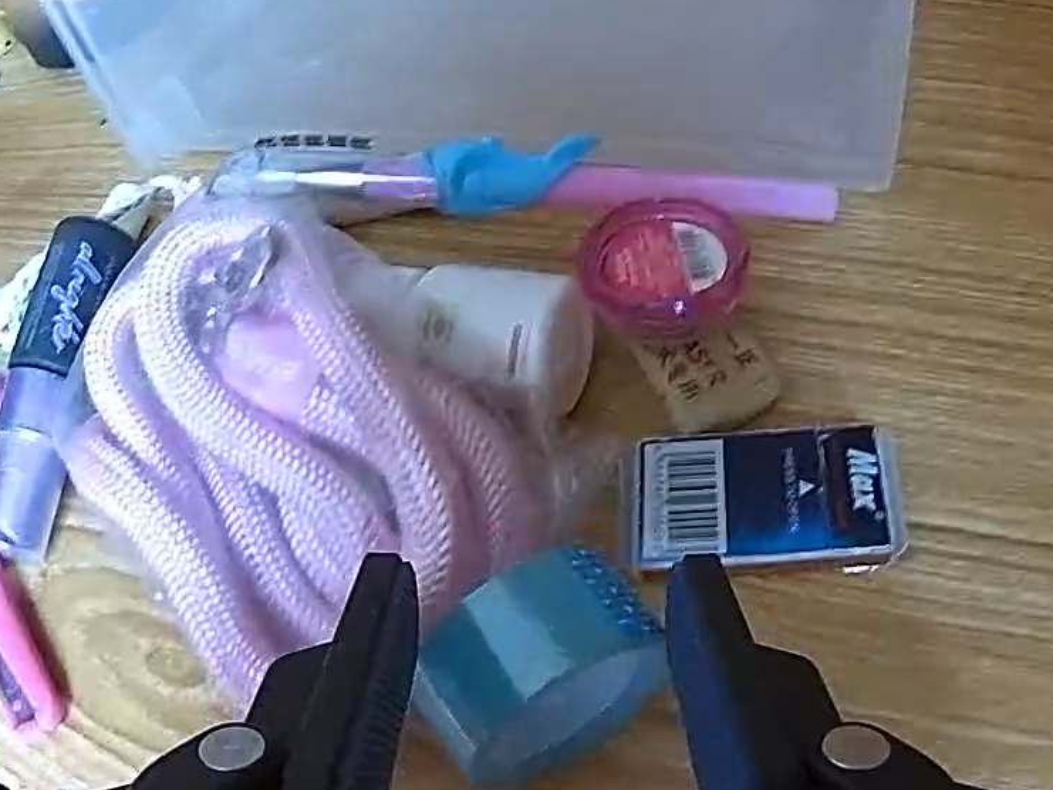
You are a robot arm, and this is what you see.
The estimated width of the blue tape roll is 1.4 inches.
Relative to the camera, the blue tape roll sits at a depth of 4.5 inches.
